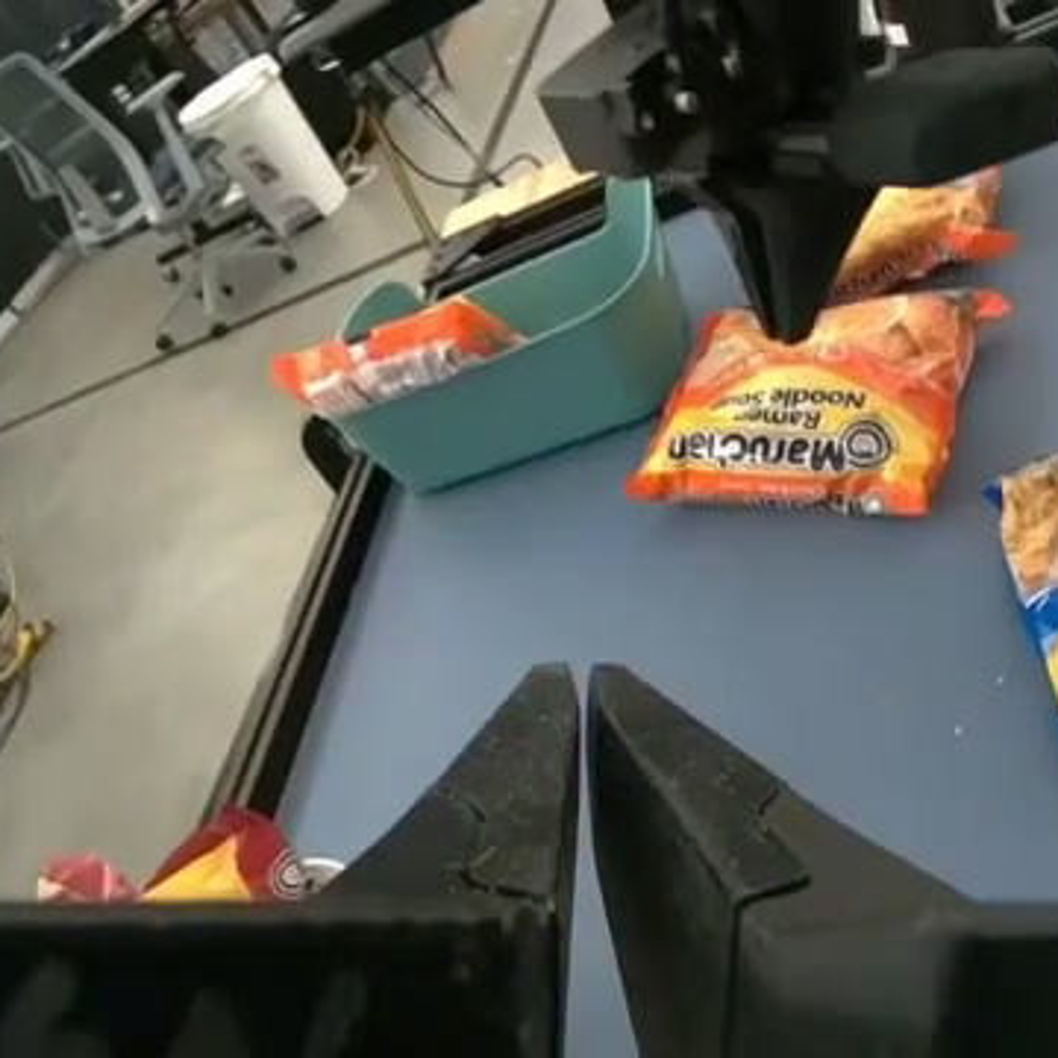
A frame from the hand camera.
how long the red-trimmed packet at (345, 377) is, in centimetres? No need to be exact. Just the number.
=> 12
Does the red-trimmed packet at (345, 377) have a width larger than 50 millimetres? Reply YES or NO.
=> NO
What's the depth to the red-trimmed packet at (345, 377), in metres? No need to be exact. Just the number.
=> 0.48
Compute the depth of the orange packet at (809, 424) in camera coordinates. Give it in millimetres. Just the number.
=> 382
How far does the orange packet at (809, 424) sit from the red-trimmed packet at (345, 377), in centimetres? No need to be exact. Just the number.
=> 23
